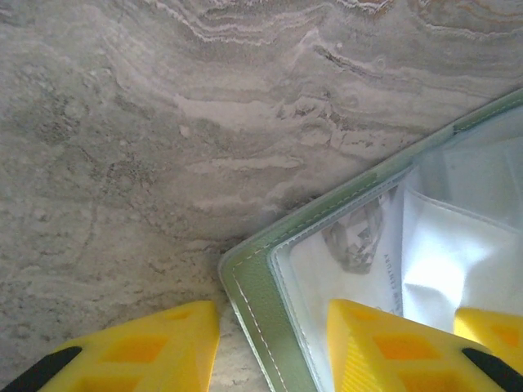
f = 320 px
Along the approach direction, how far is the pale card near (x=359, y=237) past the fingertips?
20 mm
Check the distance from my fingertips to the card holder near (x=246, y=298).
9 mm
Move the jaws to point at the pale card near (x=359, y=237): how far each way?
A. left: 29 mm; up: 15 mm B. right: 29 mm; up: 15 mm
B
